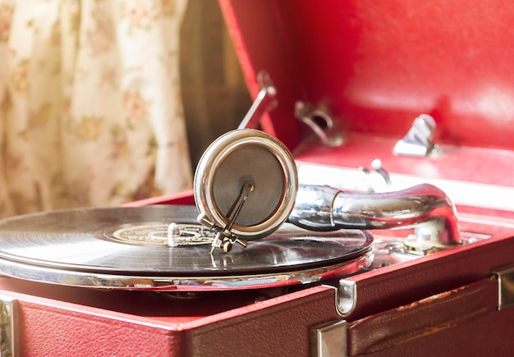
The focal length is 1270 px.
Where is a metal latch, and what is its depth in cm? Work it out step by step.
Pixel: (419, 139)
Edge pixels: (406, 154), (434, 121)
Span in the image = √((434 - 406)² + (154 - 121)²) = 43 px
Physical span ≈ 3.4 cm
Depth = focal length × physical span / span in the image = 1270 × 3.4 / 43 = 100.4 cm
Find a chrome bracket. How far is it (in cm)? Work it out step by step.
Pixel: (260, 102)
Edge pixels: (249, 128), (270, 78)
Span in the image = √((270 - 249)² + (128 - 78)²) = 54 px
Physical span ≈ 4.2 cm
Depth = focal length × physical span / span in the image = 1270 × 4.2 / 54 = 98.8 cm
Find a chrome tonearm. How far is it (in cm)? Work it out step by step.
Pixel: (380, 213)
Edge pixels: (295, 203), (456, 220)
Span in the image = √((456 - 295)² + (220 - 203)²) = 162 px
Physical span ≈ 10.3 cm
Depth = focal length × physical span / span in the image = 1270 × 10.3 / 162 = 80.7 cm
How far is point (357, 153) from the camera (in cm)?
101.9
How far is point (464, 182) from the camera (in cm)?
93.2
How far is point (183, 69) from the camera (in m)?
1.312
